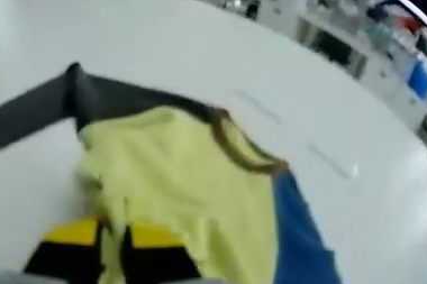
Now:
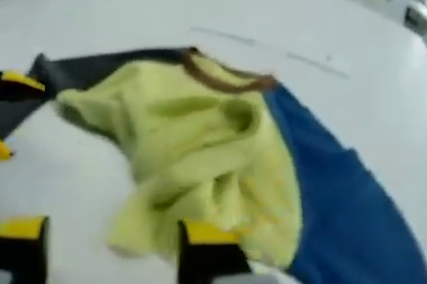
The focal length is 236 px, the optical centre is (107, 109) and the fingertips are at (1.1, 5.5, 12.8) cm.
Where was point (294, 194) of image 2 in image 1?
[270, 275]
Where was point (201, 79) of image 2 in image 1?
[223, 145]
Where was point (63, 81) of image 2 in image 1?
[89, 101]
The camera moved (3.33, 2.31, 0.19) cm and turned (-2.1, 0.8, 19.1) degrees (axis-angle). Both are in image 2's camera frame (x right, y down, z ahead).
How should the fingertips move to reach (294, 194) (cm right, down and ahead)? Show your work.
Match in image 1: (270, 275)
Lens distortion: too large to triangulate
Depth: about 13.6 cm
Right of the camera: about 15.0 cm
Down from the camera: about 6.8 cm
From the fingertips = (right, down, depth) - fingertips = (15.0, 6.8, 13.6) - (1.1, 5.5, 12.8) = (13.9, 1.3, 0.8) cm
Between the fingers? no
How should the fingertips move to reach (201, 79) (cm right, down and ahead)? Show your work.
Match in image 1: (223, 145)
Lens distortion: too large to triangulate
Depth: about 27.1 cm
Right of the camera: about 11.5 cm
Down from the camera: about -3.8 cm
From the fingertips = (right, down, depth) - fingertips = (11.5, -3.8, 27.1) - (1.1, 5.5, 12.8) = (10.4, -9.3, 14.3) cm
Between the fingers? no
